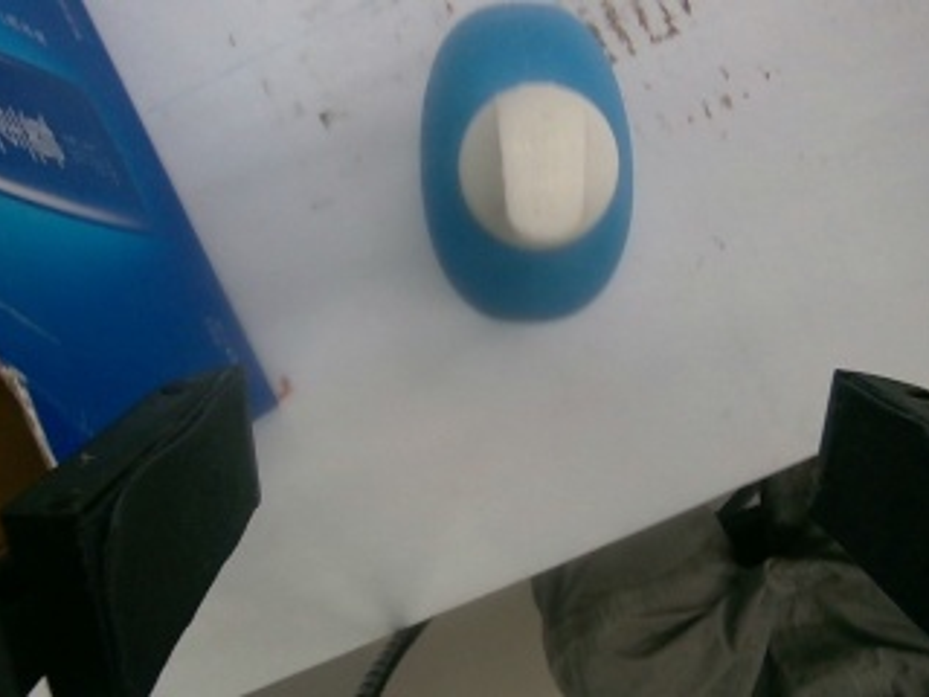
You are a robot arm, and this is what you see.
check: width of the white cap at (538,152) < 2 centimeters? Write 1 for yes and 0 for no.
0

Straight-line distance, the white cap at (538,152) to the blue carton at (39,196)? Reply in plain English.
17.4 centimeters

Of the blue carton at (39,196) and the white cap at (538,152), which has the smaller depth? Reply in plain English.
The white cap, I think.

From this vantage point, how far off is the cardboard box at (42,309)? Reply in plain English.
I'd estimate 18.2 centimeters.

